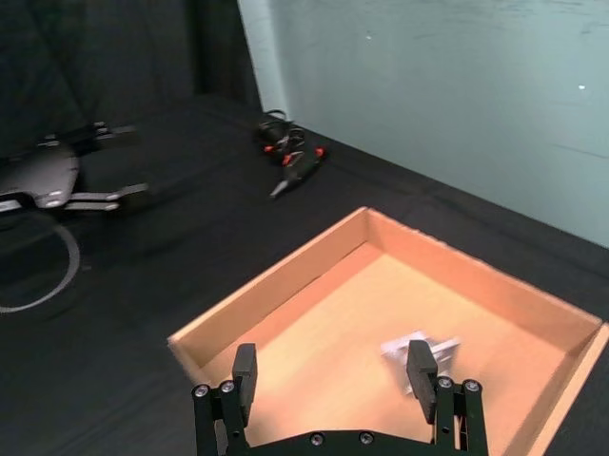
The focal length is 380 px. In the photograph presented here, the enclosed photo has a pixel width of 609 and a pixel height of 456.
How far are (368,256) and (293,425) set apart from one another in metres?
0.17

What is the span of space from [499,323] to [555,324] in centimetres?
3.7

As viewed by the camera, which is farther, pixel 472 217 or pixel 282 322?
pixel 472 217

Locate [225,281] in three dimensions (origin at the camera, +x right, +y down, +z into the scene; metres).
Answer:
(-0.073, 0.049, 0.350)

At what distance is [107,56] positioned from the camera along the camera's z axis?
75.2cm

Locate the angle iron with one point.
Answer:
[404,349]

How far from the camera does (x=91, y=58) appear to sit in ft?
2.44

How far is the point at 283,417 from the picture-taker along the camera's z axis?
24.4 centimetres

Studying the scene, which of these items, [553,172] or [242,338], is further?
[553,172]

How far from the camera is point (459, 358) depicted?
263 mm

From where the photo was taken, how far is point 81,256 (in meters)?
0.40

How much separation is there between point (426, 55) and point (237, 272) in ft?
1.83

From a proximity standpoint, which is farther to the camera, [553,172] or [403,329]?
[553,172]

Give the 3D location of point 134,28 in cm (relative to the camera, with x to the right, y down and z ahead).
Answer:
(-34.2, -40.7, 75.0)

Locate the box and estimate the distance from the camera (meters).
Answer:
(267, 295), 0.300 meters

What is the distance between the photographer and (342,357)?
0.895 feet

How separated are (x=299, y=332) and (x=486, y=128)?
547 mm

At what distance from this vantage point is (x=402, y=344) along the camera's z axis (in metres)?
0.27

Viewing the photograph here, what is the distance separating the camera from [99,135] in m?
0.34
